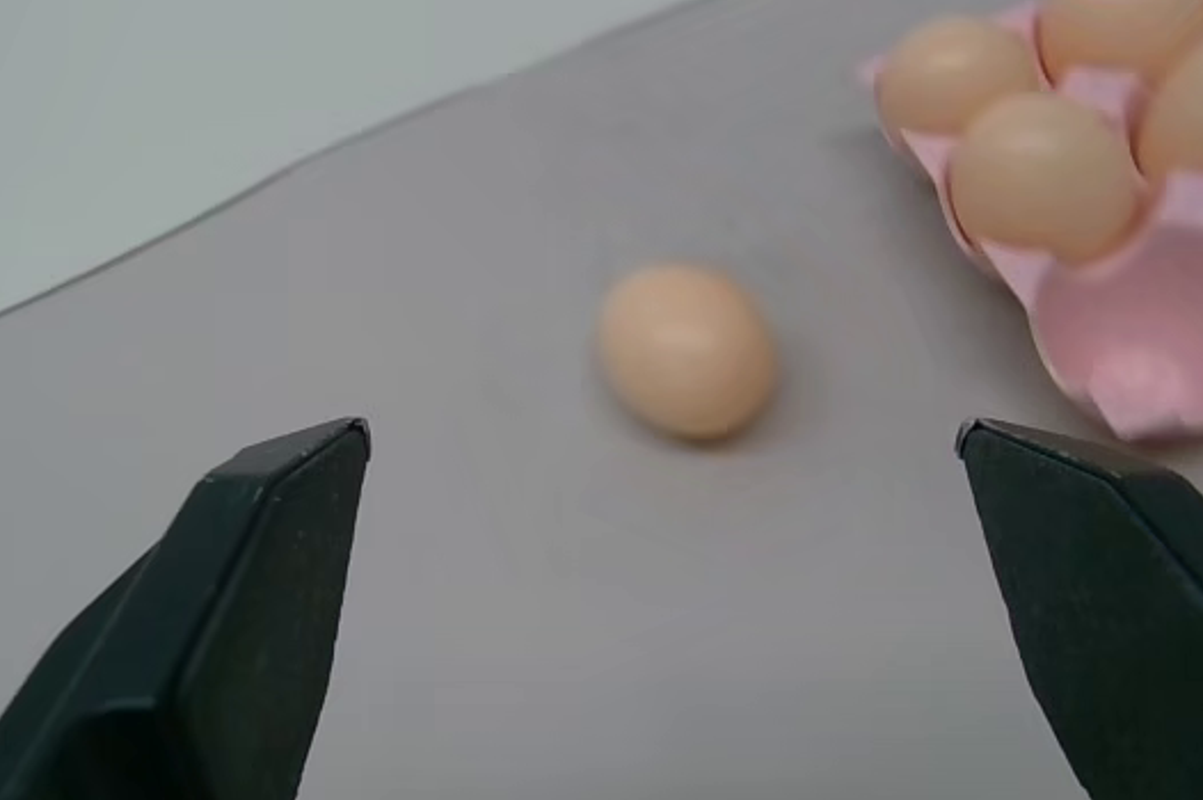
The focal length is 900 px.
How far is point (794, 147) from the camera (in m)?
0.28
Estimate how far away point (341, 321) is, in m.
0.28
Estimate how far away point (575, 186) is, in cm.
29.5
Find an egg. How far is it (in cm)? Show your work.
Position in the image: (689, 350)
Edge pixels: (598, 353), (776, 353)
Size in pixels = 776 - 598 = 178 px
True size ≈ 4.2 cm
Distance = focal length * true size / size in pixels = 900 * 4.2 / 178 = 21.2 cm
